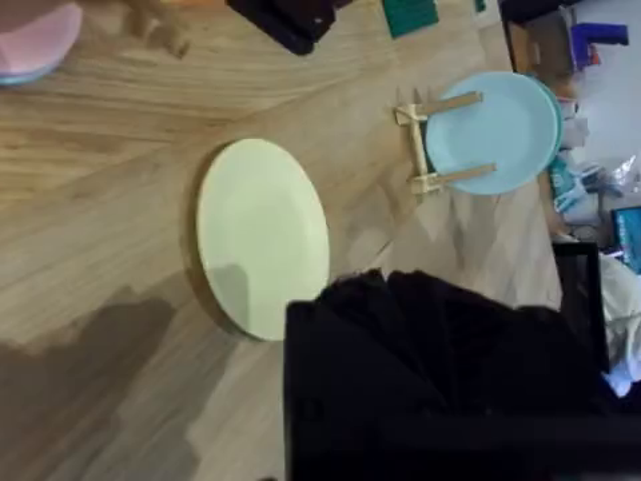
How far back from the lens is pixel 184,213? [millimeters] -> 235 mm
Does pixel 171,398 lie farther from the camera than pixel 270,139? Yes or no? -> no
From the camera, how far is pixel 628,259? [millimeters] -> 2250 mm
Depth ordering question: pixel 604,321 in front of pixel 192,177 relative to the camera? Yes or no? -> no
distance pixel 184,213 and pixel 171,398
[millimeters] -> 88 mm
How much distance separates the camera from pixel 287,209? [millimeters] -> 302 mm
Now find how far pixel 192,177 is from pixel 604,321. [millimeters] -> 1640 mm
